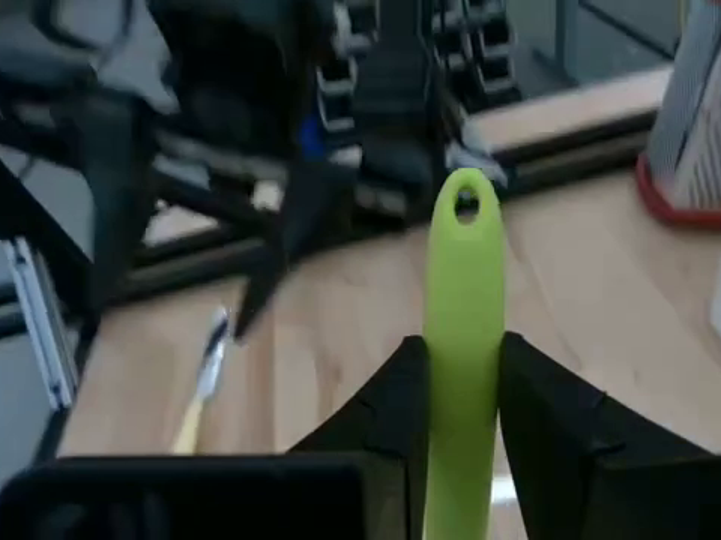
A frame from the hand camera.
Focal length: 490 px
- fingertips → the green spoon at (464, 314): 0.015 m.
